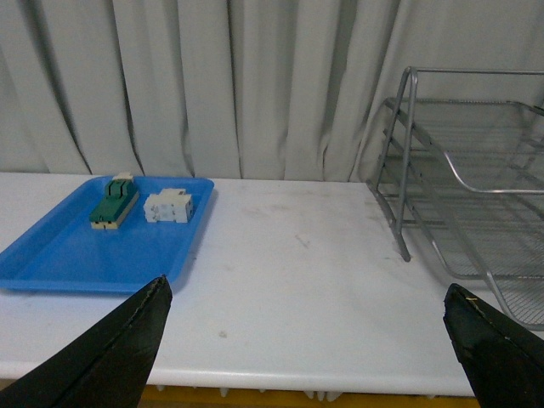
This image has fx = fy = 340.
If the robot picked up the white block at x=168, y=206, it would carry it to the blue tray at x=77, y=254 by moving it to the left in the frame.
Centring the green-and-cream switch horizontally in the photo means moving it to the right.
